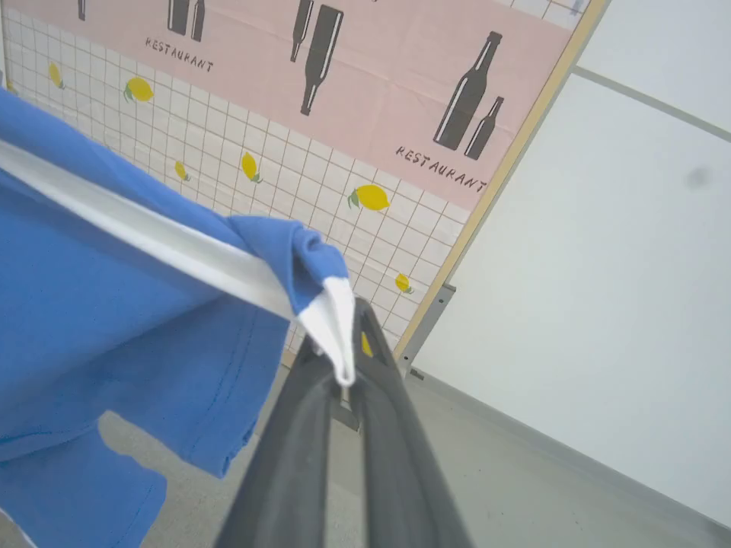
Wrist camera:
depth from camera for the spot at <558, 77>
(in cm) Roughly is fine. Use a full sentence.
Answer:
In camera coordinates, the spot at <558, 77> has a depth of 59 cm.
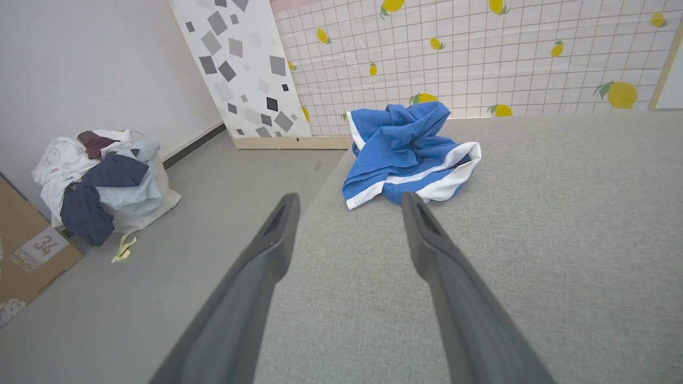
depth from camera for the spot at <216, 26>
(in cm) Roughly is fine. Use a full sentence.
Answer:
In camera coordinates, the spot at <216, 26> has a depth of 113 cm.
